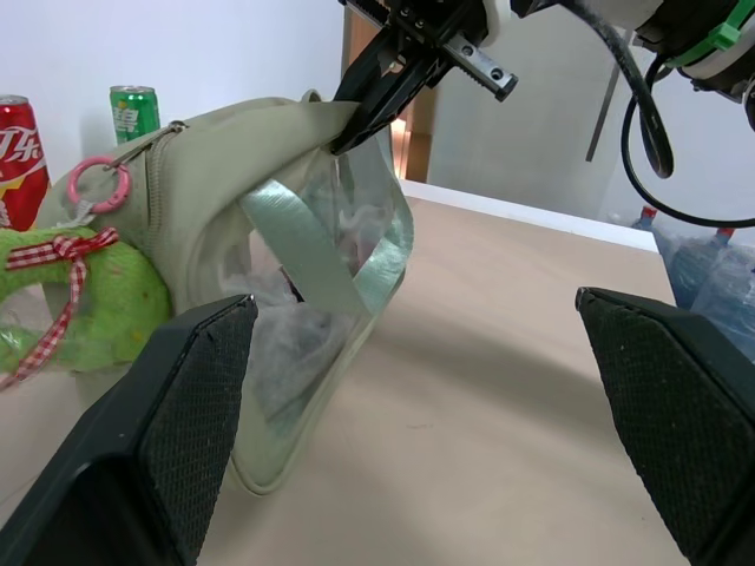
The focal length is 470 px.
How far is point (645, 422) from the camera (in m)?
0.077
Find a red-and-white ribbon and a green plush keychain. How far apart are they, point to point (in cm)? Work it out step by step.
Red-and-white ribbon: pixel (64, 248), depth ≈ 15.9 cm
Green plush keychain: pixel (103, 335), depth ≈ 16.1 cm
Difference in the image plane ≈ 3.3 cm
Depth difference = 16.1 - 15.9 = 0.2 cm
Distance = sqrt(difference in the image plane^2 + depth difference^2) = sqrt(3.3^2 + 0.2^2) = 3.3 cm
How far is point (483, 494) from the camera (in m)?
0.279
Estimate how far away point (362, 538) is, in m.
0.248
